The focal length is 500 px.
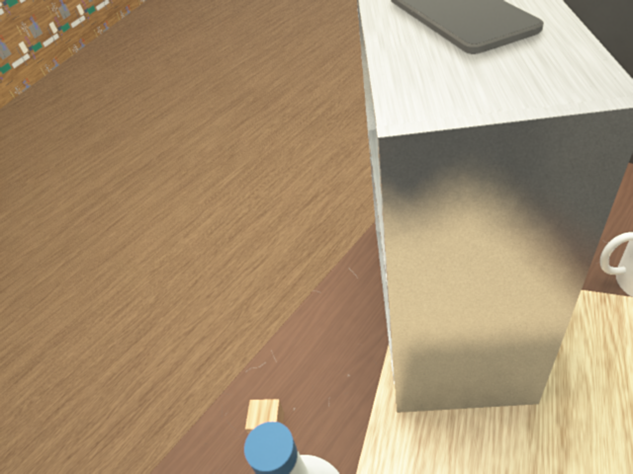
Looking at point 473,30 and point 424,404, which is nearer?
point 473,30

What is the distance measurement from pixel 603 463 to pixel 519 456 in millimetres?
86

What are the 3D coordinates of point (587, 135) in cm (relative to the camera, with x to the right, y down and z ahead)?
(17.8, -6.6, 32.8)

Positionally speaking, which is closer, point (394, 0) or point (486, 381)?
point (394, 0)

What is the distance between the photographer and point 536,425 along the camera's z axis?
58.2cm

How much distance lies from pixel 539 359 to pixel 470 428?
0.127 metres

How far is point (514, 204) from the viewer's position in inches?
14.64

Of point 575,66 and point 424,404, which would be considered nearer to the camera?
point 575,66

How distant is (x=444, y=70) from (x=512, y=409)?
421 millimetres

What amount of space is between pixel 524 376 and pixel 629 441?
138 millimetres

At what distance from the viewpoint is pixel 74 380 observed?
4.741 ft

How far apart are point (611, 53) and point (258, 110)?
1.767 metres

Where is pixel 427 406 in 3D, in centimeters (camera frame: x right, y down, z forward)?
(13.4, 20.4, 60.4)

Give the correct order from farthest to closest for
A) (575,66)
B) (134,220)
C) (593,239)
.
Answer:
(134,220) → (593,239) → (575,66)

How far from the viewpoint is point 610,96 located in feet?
1.068

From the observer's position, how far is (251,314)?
1.520 metres

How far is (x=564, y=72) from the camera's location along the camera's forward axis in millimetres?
353

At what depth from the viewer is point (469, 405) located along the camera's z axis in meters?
0.601

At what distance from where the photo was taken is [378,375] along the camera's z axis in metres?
0.655

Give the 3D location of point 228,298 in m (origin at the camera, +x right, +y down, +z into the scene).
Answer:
(-0.275, 0.194, 1.577)

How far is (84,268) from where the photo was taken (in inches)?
69.65

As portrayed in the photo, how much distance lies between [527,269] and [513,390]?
218 mm

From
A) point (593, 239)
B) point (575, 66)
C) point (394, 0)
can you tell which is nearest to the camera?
point (575, 66)
